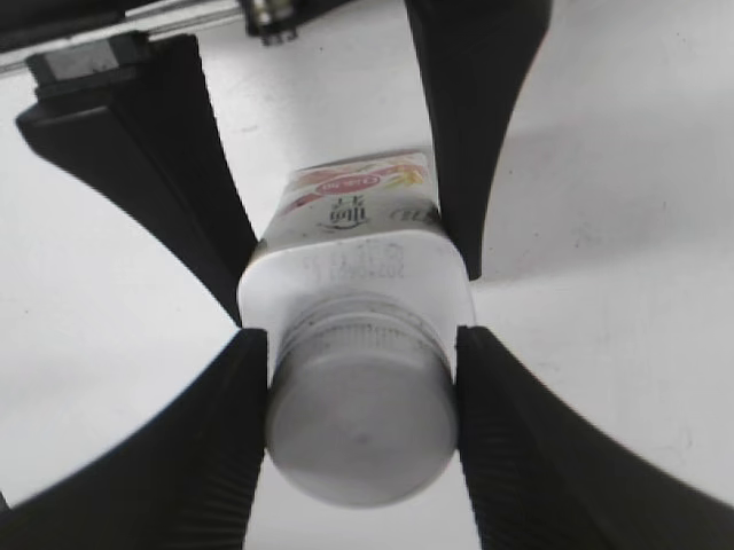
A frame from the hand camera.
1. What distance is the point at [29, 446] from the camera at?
The point at [29, 446] sits about 0.256 metres away.
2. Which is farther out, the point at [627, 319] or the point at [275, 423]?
The point at [627, 319] is further.
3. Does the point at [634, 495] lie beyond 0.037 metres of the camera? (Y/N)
Y
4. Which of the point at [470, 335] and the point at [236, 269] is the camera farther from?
I think the point at [236, 269].
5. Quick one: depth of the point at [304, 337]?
Roughly 0.113 metres.
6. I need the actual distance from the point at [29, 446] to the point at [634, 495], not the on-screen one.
~0.272 metres
